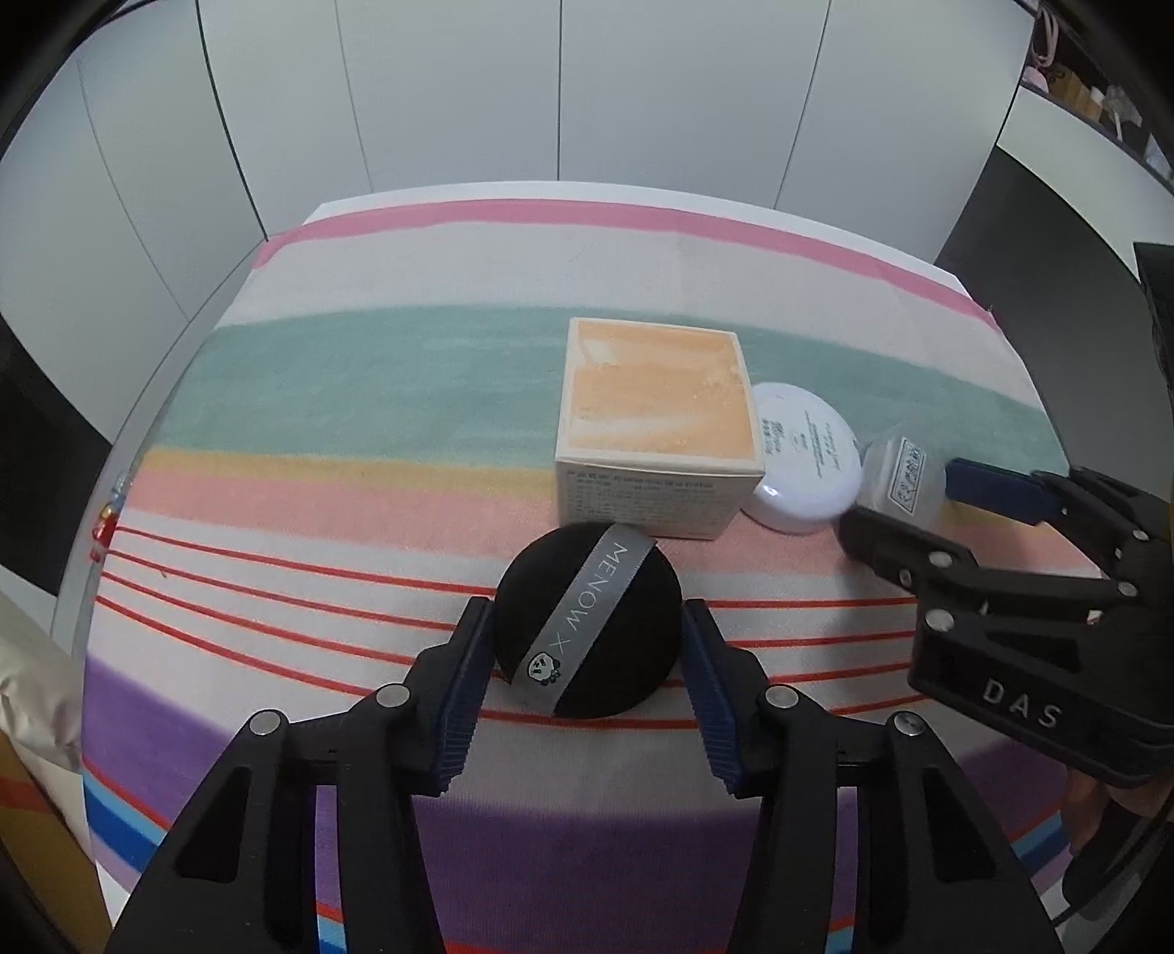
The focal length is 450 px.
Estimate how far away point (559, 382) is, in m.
0.17
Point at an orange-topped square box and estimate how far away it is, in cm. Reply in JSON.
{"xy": [658, 448], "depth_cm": 10.4}
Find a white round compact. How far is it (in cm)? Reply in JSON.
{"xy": [808, 485], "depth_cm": 13.3}
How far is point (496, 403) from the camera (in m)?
0.16
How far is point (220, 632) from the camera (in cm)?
11.6
